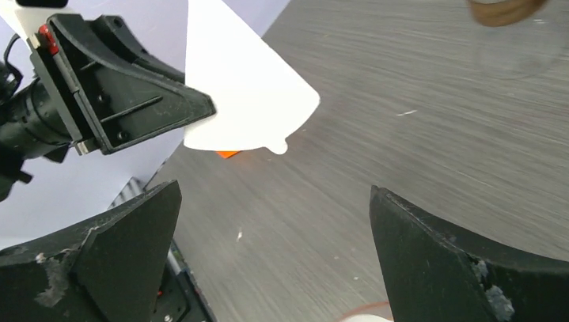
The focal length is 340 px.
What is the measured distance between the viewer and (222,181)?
59.9 centimetres

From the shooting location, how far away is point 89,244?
0.080m

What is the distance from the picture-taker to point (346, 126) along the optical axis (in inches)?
19.30

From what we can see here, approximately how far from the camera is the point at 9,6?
0.227 m

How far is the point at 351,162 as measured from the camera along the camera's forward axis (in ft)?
1.497

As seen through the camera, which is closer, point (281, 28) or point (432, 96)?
point (432, 96)

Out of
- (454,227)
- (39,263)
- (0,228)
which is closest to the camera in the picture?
(39,263)

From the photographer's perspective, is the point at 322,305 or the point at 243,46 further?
the point at 322,305

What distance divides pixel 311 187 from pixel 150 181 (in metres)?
0.430

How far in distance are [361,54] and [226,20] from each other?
375 millimetres

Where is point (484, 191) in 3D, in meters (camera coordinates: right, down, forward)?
(0.200, 0.030, 0.344)

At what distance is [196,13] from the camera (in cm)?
21.1

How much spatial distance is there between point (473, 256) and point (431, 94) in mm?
400

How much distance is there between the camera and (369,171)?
435 millimetres

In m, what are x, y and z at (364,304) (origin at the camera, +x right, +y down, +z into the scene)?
(0.084, 0.151, 0.363)

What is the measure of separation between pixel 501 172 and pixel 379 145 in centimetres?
14.1

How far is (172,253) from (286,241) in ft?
0.775

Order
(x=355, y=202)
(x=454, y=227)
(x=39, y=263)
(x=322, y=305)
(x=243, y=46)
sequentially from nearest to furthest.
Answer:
(x=39, y=263), (x=454, y=227), (x=243, y=46), (x=322, y=305), (x=355, y=202)

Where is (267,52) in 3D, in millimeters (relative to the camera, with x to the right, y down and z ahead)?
(-11, -68, 212)

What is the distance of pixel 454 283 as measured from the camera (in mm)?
79

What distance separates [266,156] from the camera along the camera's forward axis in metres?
0.564

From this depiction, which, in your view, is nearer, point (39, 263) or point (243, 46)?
point (39, 263)

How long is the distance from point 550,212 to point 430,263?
0.291 metres
